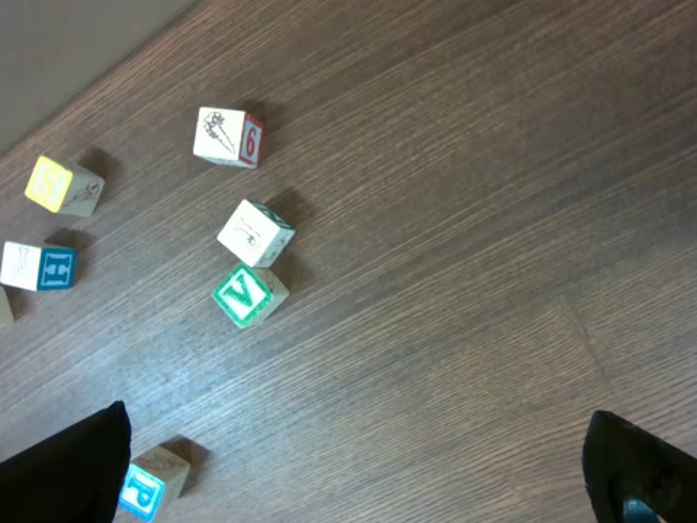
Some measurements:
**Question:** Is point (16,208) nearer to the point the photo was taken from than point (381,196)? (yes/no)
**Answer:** no

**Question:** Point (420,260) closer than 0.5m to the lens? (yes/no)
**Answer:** yes

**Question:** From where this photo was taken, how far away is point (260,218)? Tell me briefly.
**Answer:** It's roughly 0.279m from the lens.

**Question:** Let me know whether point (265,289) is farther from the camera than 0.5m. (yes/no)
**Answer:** no

